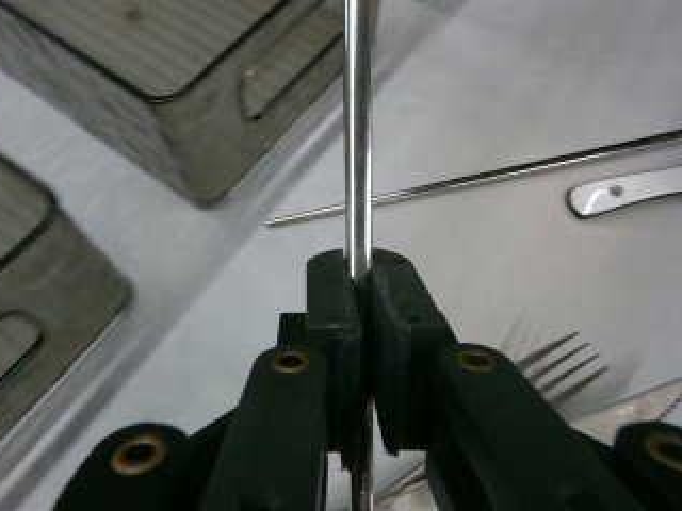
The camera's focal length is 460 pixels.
**I'd like the distance from the camera to the spoon at column 676, row 186. In cm, please. Reply in plain English.**
About 22.7 cm.

**Determine whether point column 446, row 235 is located at a distance greater than 10 cm from the camera. (yes/no)**
yes

**What is the depth value of point column 339, row 64 in cm? Reply in plain English.**
Estimated at 24.9 cm.

**For the log: distance between point column 226, row 377 and point column 446, row 235 in cm? Reply in plain English.**
~12.0 cm

